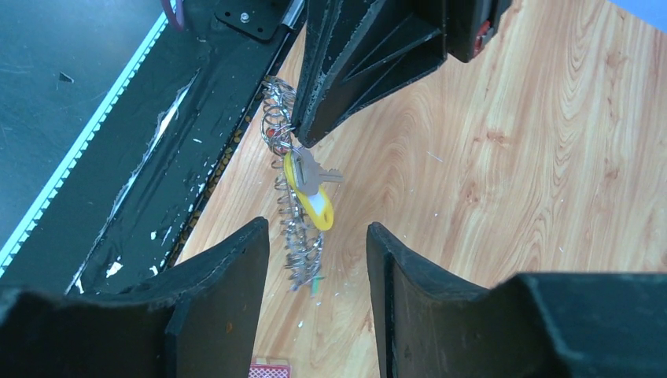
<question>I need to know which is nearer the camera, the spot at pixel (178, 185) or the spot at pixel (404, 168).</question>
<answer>the spot at pixel (178, 185)</answer>
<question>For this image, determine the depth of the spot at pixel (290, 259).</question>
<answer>0.348 m</answer>
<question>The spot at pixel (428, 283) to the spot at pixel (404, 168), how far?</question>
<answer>0.331 m</answer>
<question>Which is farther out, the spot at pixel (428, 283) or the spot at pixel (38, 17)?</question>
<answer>the spot at pixel (38, 17)</answer>
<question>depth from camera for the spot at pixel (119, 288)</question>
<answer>0.312 m</answer>
